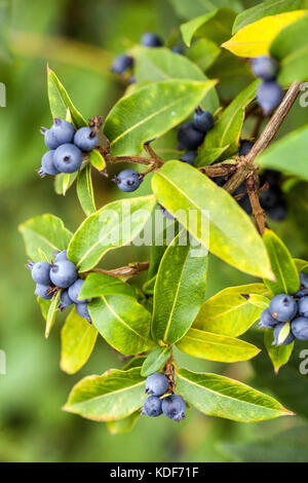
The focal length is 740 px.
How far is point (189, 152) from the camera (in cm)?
23.2
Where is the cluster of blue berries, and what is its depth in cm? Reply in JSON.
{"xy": [60, 282], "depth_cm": 20.1}
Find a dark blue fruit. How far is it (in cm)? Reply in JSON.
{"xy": [269, 96], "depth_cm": 17.8}
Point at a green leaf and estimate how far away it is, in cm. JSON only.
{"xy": [214, 213], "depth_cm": 18.7}
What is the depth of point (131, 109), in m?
0.203
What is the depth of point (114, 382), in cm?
21.5
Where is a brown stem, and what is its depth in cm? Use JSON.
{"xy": [263, 139], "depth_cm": 20.7}
